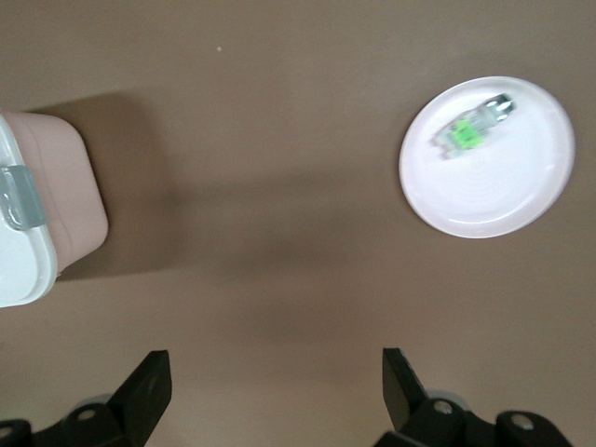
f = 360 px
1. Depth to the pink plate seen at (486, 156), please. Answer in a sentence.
As far as I can tell, the pink plate seen at (486, 156) is 42.5 cm from the camera.
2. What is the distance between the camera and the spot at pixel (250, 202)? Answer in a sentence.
The camera sees the spot at pixel (250, 202) at a depth of 48.8 cm.
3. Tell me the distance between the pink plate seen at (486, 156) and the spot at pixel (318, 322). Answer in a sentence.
The pink plate seen at (486, 156) and the spot at pixel (318, 322) are 31.0 cm apart.
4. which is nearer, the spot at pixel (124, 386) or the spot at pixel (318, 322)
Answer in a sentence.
In the comparison between the spot at pixel (124, 386) and the spot at pixel (318, 322), the closer to the camera is the spot at pixel (124, 386).
